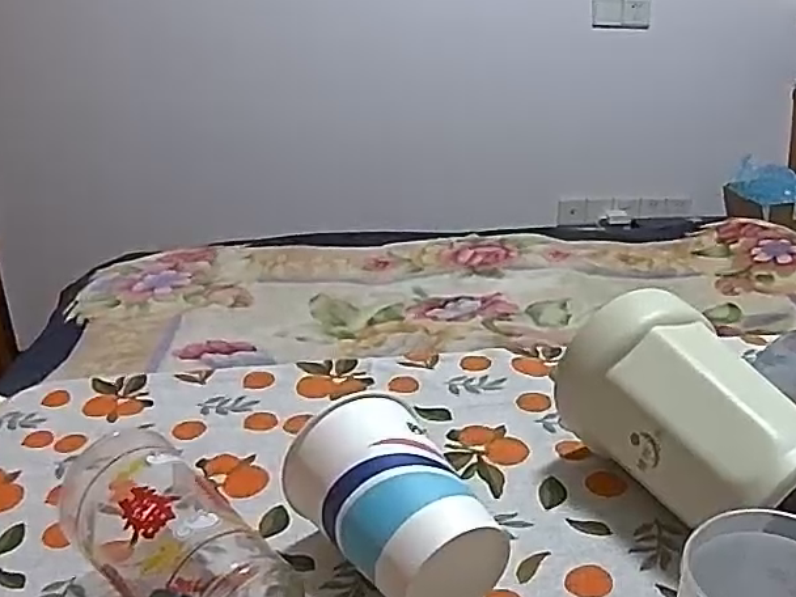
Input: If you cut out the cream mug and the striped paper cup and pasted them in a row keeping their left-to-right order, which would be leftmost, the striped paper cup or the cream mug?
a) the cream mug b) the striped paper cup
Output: b
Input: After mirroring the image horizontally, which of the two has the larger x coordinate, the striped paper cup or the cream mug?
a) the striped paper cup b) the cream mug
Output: a
